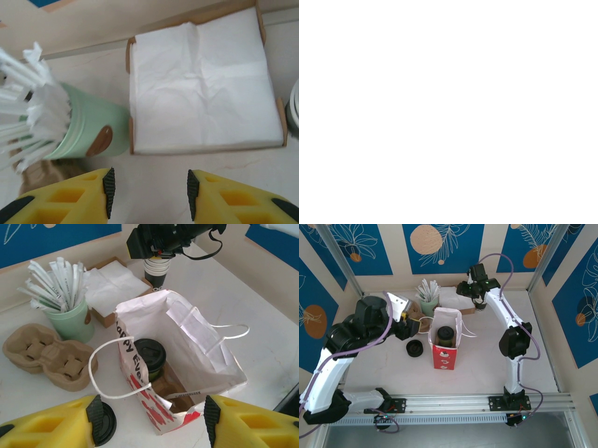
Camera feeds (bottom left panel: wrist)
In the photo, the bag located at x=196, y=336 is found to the right of the gripper.
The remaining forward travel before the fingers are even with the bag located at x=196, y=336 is 0.23 m.
